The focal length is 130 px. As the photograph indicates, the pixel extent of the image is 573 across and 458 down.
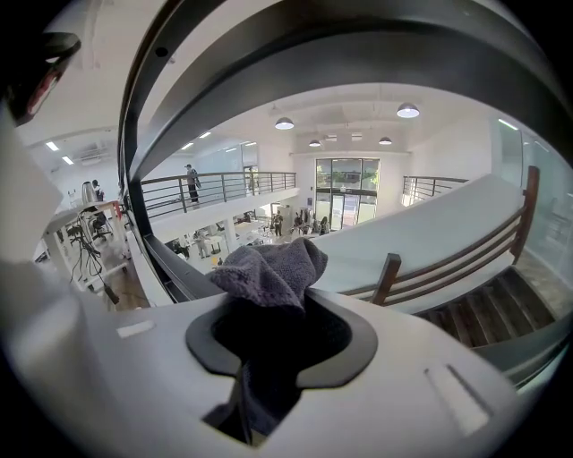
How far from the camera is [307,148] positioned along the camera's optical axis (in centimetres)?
648.2

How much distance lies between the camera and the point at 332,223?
7.756 m

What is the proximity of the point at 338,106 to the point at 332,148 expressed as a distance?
228.9 cm

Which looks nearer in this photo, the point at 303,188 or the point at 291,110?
the point at 291,110

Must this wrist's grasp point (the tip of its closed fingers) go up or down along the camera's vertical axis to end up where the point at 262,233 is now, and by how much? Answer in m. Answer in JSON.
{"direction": "down", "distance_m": 0.350}

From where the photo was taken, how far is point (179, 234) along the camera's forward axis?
2.594 m

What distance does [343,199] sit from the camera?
23.047 feet

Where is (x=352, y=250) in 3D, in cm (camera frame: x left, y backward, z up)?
(-78.6, -149.7, -30.2)

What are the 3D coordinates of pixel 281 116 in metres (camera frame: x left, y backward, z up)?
(0.181, -4.676, 4.422)

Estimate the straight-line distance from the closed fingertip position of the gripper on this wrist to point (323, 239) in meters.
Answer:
1.637

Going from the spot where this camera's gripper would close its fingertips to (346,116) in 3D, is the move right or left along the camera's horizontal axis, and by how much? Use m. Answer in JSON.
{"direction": "right", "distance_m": 2.406}

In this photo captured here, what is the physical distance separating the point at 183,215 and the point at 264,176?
3568 millimetres

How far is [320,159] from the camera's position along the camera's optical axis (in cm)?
684.0

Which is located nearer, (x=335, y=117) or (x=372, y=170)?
(x=335, y=117)

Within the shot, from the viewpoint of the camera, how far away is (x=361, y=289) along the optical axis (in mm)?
1522

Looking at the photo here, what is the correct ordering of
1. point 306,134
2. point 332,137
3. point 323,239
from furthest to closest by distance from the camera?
point 306,134 > point 332,137 > point 323,239

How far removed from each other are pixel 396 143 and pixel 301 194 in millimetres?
5469

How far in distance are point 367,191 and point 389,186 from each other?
45.13 inches

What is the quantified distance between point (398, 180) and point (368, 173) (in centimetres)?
152.2

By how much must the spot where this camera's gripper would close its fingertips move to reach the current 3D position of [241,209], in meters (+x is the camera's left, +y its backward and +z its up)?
(1.415, -4.062, 0.527)

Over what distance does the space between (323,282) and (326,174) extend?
6485 millimetres

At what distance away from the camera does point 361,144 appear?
16.949ft

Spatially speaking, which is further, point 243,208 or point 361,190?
point 361,190

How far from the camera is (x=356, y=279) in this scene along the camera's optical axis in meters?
1.556

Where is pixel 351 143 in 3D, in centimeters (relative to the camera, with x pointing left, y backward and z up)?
(-301.8, -535.0, 375.0)

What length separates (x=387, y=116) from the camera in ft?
11.492

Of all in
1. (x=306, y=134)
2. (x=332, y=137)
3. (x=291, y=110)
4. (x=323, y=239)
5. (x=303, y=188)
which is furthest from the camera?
(x=303, y=188)
